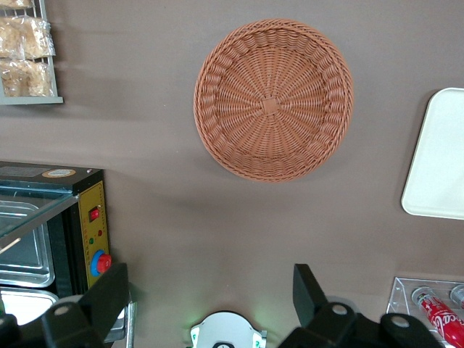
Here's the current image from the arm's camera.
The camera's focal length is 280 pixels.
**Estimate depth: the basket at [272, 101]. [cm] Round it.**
About 55 cm from the camera.

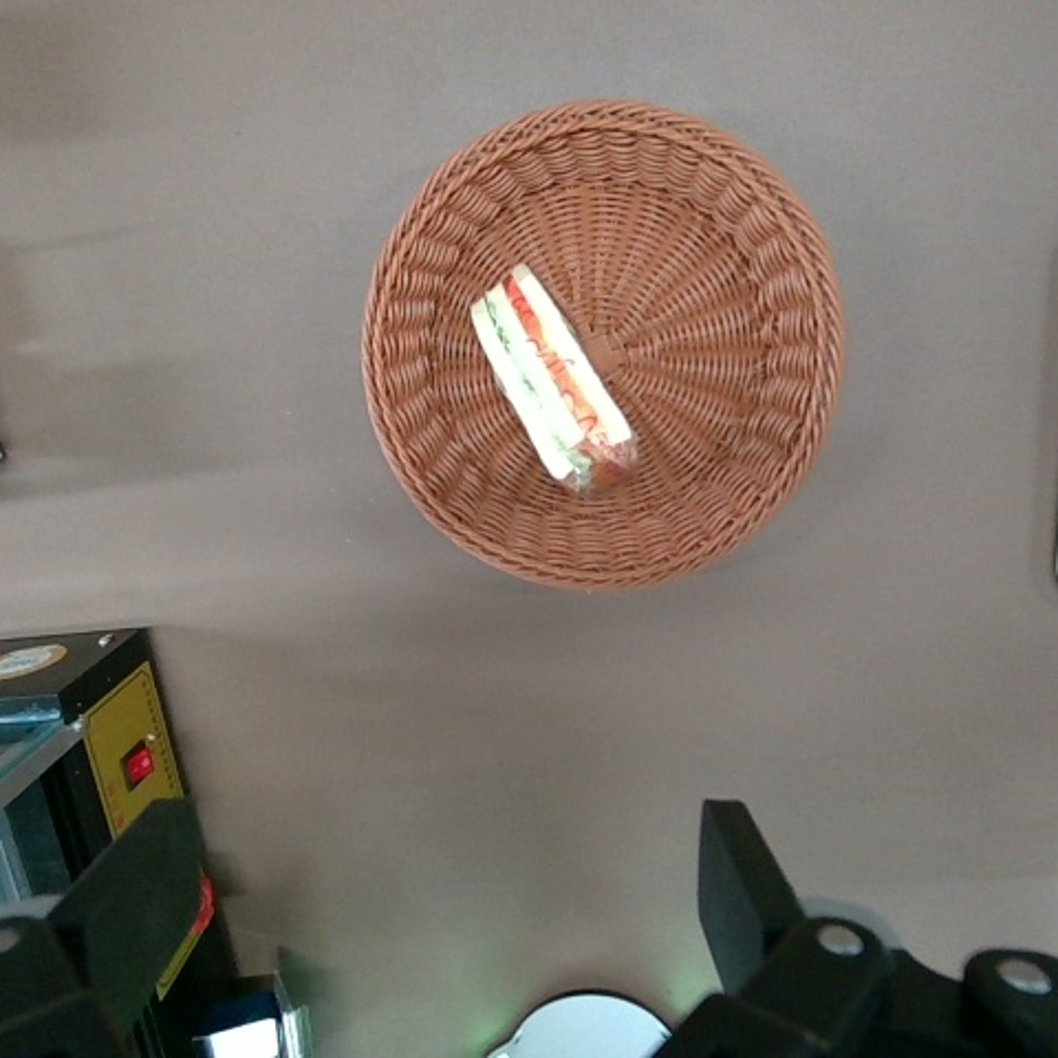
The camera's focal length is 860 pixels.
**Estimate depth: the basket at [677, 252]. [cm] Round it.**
About 54 cm from the camera.

